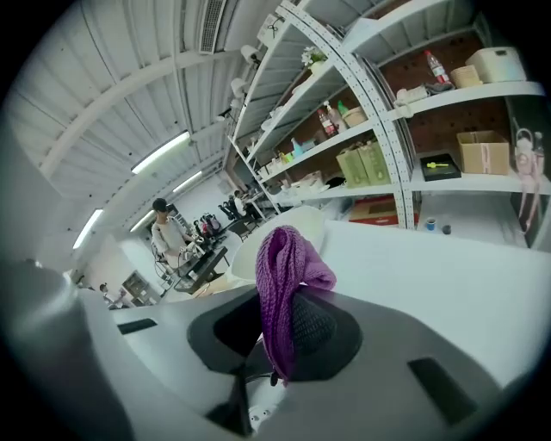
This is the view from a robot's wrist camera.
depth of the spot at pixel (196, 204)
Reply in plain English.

Around 4.97 metres.

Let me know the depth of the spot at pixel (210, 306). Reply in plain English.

The spot at pixel (210, 306) sits about 0.06 metres away.

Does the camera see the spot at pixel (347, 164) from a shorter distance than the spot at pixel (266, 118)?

Yes.

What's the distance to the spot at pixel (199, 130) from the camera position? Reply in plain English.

Around 2.48 metres.

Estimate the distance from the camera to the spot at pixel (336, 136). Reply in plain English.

Depth: 0.76 metres.

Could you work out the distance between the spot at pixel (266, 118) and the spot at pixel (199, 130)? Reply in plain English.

Just about 1.84 metres.

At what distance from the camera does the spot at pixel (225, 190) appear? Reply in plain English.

5.34 metres from the camera.

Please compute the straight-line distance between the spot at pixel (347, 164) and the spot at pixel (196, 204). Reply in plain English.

Roughly 5.64 metres in a straight line.

